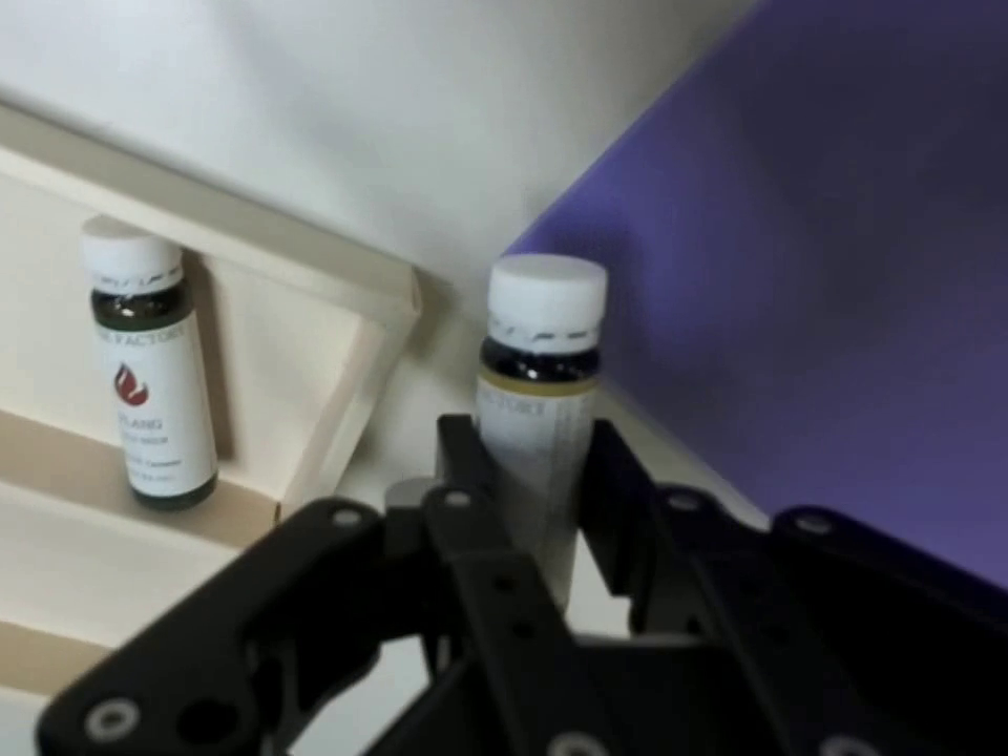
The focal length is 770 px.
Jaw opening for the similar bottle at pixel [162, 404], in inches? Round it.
About 1 inch across.

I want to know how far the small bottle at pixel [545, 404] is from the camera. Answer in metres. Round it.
Roughly 0.15 metres.

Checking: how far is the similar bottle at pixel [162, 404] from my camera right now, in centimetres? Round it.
The camera is 19 centimetres from the similar bottle at pixel [162, 404].

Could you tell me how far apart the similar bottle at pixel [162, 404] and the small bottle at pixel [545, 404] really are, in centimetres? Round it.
Estimated: 10 centimetres.

